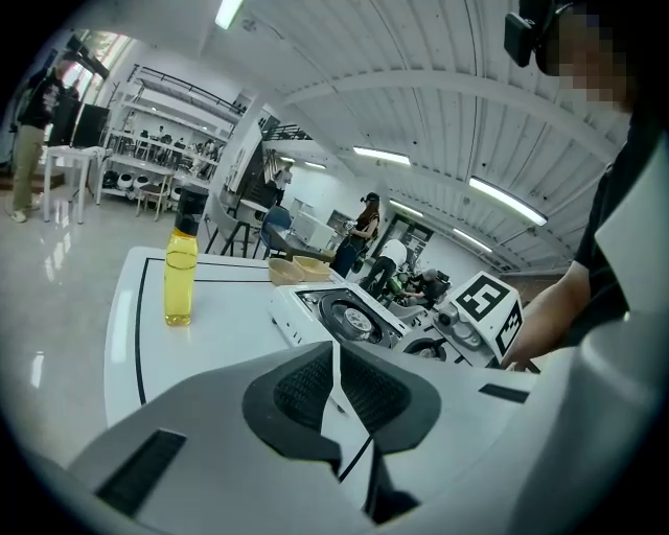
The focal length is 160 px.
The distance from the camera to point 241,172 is 4.442 meters.
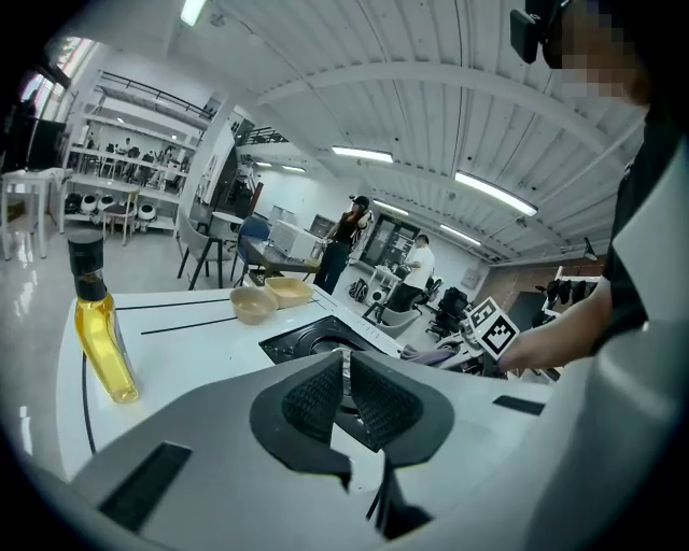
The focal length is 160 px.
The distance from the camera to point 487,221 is 3.276 meters.
